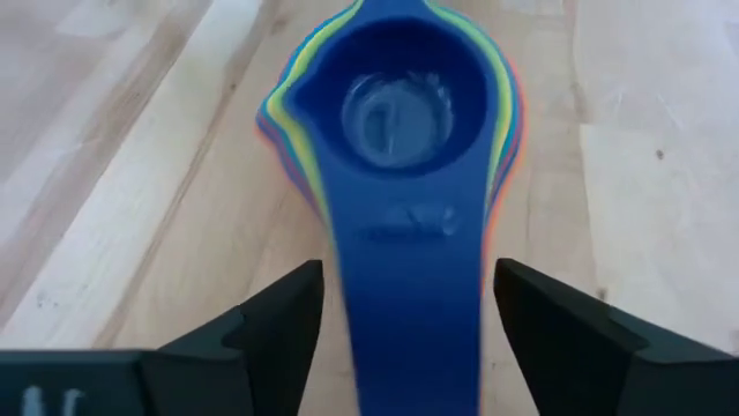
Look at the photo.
Operator: Depth of point [628, 94] from the viewer?
1: 119 millimeters
2: 199 millimeters
3: 334 millimeters
Robot: 2
Operator: i need the depth for point [34, 87]
1: 668 millimeters
2: 380 millimeters
3: 216 millimeters
4: 123 millimeters
Robot: 3
Operator: Give me the depth of point [656, 340].
1: 35 millimeters
2: 105 millimeters
3: 60 millimeters
Robot: 3
Operator: Is point [176, 288] less than 200 millimeters out from the lens?
1: No
2: Yes
Robot: 2
Operator: Estimate how far from the lens point [49, 50] is.
1: 233 millimeters
2: 461 millimeters
Robot: 1
Operator: Give me the depth of point [601, 369].
1: 38 millimeters
2: 63 millimeters
Robot: 2
Operator: depth from camera for point [656, 22]
1: 228 millimeters
2: 762 millimeters
3: 417 millimeters
4: 1392 millimeters
Robot: 1
Operator: What is the true 3D distance from point [601, 369] to point [34, 87]?
1: 299 millimeters
2: 140 millimeters
3: 1354 millimeters
4: 636 millimeters
Robot: 1
